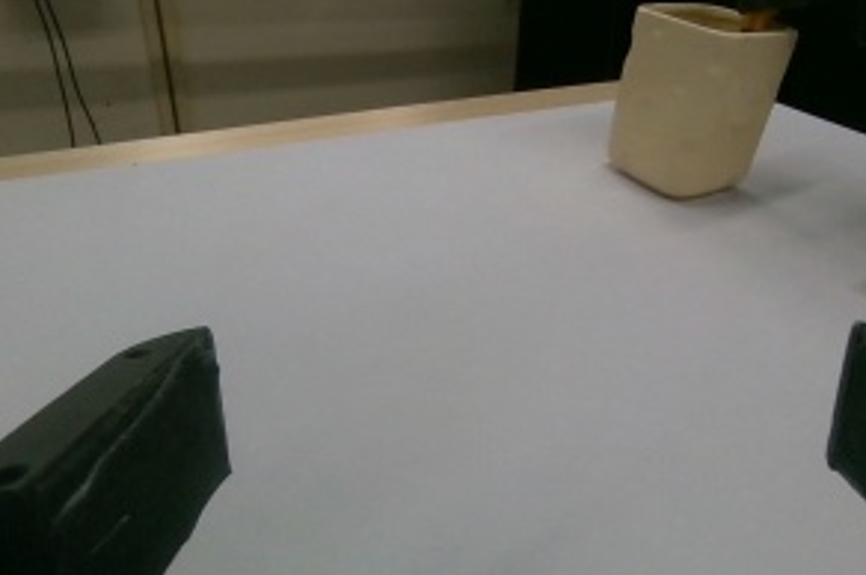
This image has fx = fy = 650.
Input: How far is it from the cream cup at 698,105 over to the bare white bench at 428,309? (Unit: centimeters)
Output: 22
Input: Estimate the distance from the camera to the cream cup at 698,105. (Unit: centimeters)
Output: 39
Input: how wide would u say the cream cup at 698,105 is
(Unit: centimeters)
Output: 10
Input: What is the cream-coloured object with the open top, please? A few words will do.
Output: A cup or small pot
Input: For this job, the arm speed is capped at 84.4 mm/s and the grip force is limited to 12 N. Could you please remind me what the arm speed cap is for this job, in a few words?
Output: 84.4 mm/s
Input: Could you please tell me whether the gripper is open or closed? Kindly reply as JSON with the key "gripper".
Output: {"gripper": "open"}
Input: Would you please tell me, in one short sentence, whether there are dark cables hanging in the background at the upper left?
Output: Yes, dark cables are hanging in the background at the upper left.
